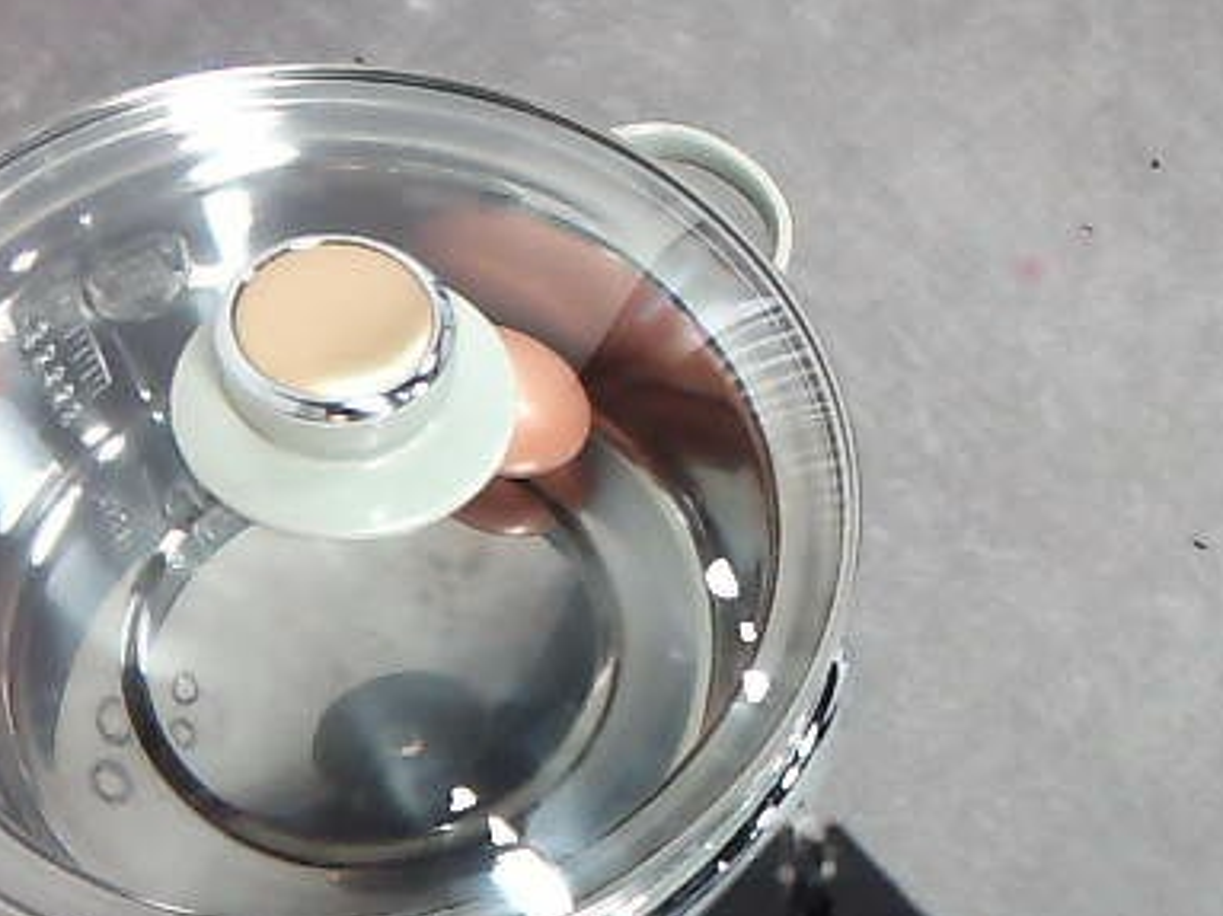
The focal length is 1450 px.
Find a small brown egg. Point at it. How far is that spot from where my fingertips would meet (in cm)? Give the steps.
Where the fingertips would meet: at (808, 875), depth: about 13.3 cm
Small brown egg: at (554, 419), depth: about 42.0 cm
Forward = object depth - fingertip depth = 42.0 - 13.3 = 28.7 cm
Right of the fingertips: about -7.4 cm
Down from the fingertips: about -7.4 cm
Distance = sqrt(forward^2 + right^2 + down^2) = sqrt(28.7^2 + (-7.4)^2 + (-7.4)^2) = 30.5 cm
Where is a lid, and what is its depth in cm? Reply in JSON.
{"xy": [314, 486], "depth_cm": 29.9}
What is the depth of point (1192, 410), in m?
0.573
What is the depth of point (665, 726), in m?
0.413
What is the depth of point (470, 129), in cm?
39.2
